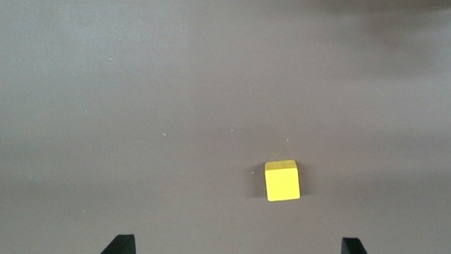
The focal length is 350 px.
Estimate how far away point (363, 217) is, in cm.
59.2
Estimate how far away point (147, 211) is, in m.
0.593
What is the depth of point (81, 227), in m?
0.598
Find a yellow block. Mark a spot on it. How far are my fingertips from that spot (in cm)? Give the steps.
Where the fingertips would meet: pixel (241, 246), depth ≈ 16.4 cm
Yellow block: pixel (282, 180), depth ≈ 52.8 cm
Ahead = object depth - fingertip depth = 52.8 - 16.4 = 36.4 cm
Right of the fingertips ≈ 3.7 cm
Down from the fingertips ≈ 3.4 cm
Straight-line distance = √(ahead² + right² + down²) = √(36.4² + 3.7² + 3.4²) = 36.7 cm
